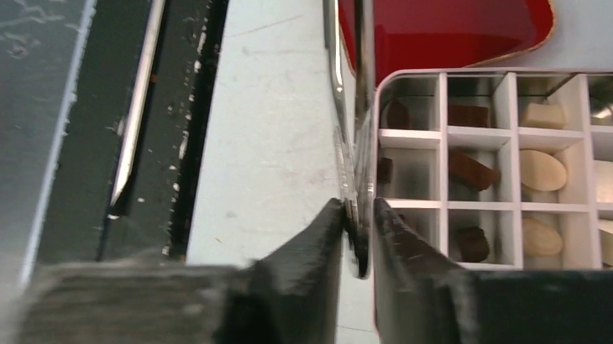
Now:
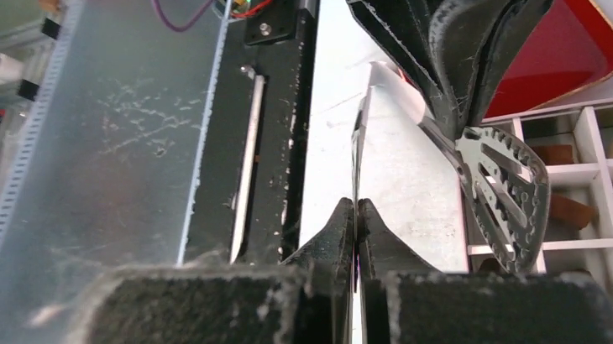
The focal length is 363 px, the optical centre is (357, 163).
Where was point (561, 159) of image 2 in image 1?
[476, 121]
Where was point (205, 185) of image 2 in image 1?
[83, 103]
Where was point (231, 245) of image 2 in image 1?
[115, 177]
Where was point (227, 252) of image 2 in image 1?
[110, 184]
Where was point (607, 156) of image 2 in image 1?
[519, 124]
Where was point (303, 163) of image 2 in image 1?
[210, 91]
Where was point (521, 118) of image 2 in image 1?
[448, 74]
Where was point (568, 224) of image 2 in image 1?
[471, 184]
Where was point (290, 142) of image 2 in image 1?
[196, 64]
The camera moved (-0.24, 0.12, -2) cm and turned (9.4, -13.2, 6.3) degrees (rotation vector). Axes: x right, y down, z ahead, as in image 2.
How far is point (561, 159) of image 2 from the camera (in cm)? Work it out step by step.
Same point in image 1: (476, 121)
Lens distortion: small
Without the rotation = (476, 121) rotated by (-9.4, 13.2, -6.3) degrees = (574, 161)
Shift in x = 574 - 561 = 13 px
Pixels from centre = 574 - 357 = 217 px
Depth = (focal length × move right - pixels from centre × move ahead) / shift = (363 × (-0.24) - 217 × (-2)) / 13 = (-87.12 - (-434)) / 13 = 346.88 / 13 = 26.7 cm
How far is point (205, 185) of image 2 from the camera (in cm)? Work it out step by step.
Same point in image 1: (83, 103)
Lens distortion: small
Without the rotation = (83, 103) rotated by (-9.4, 13.2, -6.3) degrees = (197, 189)
Shift in x = 197 - 205 = -8 px, too small to triangulate
Estimated depth ≈ 40.6 cm
